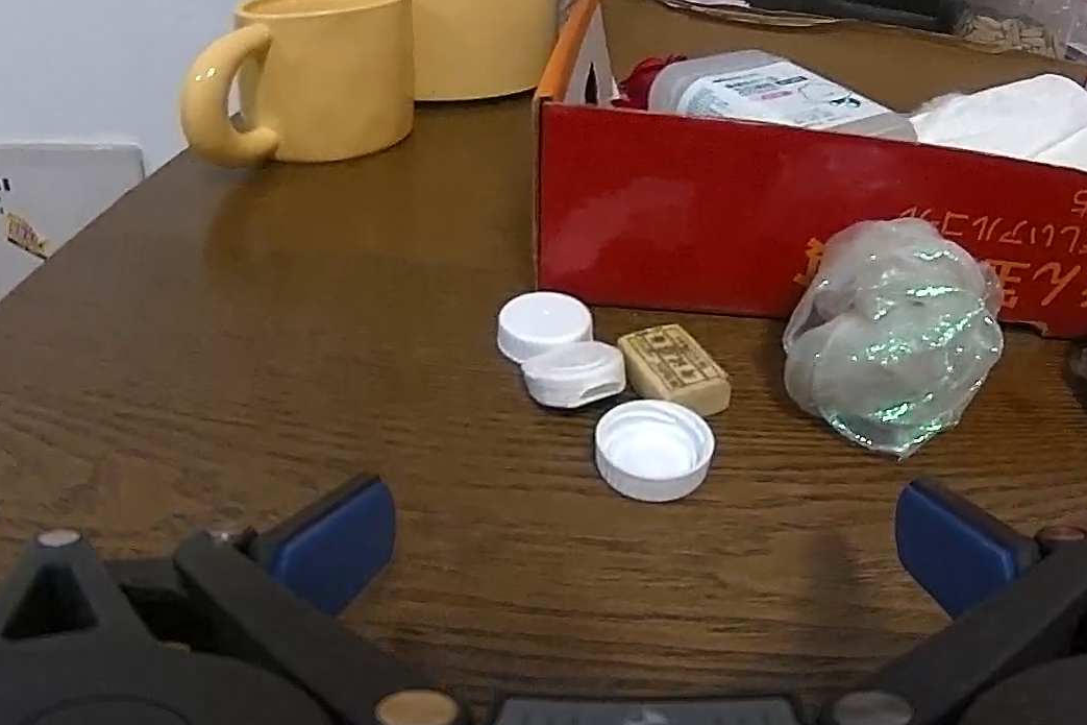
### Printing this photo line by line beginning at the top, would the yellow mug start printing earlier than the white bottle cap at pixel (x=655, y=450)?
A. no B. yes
B. yes

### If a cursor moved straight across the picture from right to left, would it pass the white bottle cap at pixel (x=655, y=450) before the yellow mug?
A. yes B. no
A. yes

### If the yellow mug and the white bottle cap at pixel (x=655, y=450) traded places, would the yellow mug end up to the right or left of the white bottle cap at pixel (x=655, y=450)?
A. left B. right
B. right

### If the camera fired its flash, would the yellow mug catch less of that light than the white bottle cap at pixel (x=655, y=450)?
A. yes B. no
A. yes

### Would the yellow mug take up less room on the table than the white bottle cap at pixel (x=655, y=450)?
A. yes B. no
B. no

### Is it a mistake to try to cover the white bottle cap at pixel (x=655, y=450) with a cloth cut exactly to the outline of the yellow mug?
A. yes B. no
B. no

